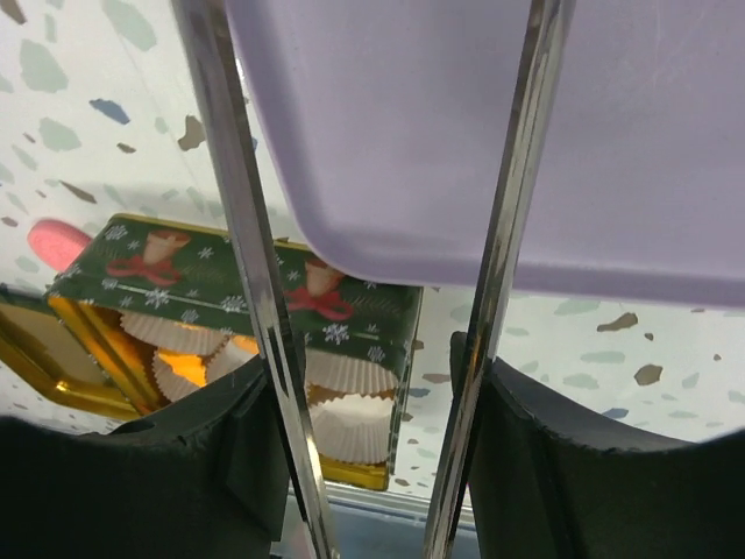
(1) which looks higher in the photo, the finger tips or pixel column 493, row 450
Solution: The finger tips.
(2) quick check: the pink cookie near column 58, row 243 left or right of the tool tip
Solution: left
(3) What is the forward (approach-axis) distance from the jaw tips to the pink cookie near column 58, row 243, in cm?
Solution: 9.9
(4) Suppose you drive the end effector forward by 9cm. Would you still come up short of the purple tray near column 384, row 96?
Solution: No.
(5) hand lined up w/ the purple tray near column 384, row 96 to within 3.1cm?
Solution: No.
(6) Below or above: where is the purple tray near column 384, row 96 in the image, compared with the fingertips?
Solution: Above.
